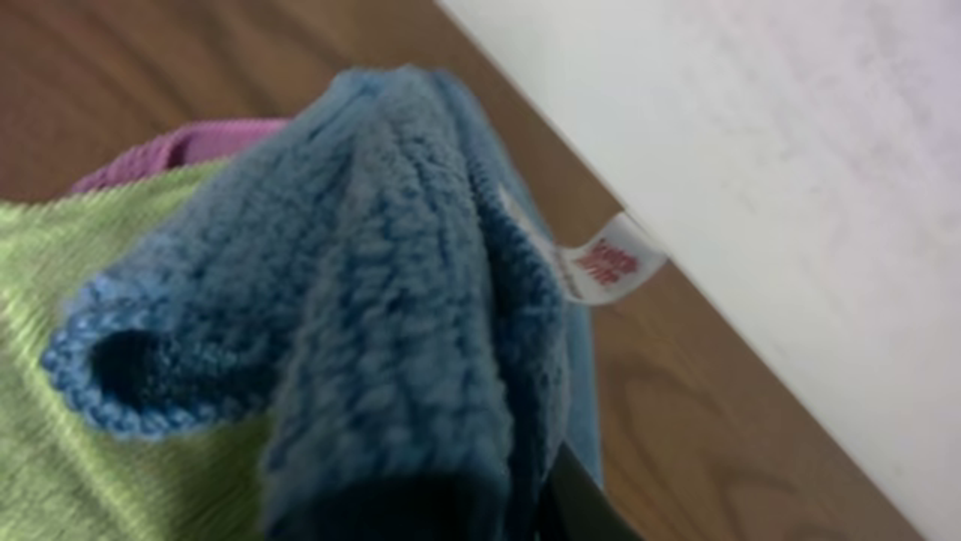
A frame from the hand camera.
Q: in the gripper's frame, how should the end effector translate to align with the lime-green cloth @ <95, 487> in centimetres? -> 11 cm to the left, then 4 cm down.
4.3 cm forward along the gripper axis — would that still leave it short of the lime-green cloth @ <95, 487>? True or false? -> False.
